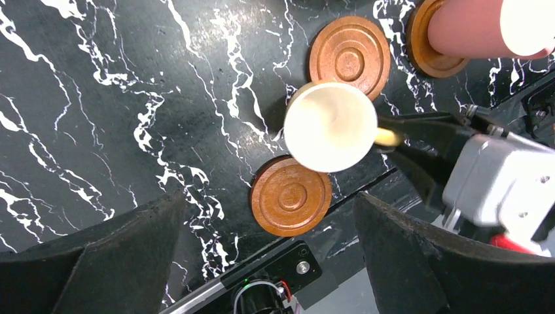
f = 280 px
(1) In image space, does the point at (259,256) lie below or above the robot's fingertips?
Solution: below
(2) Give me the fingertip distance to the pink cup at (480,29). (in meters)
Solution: 0.296
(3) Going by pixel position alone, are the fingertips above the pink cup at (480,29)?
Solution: no
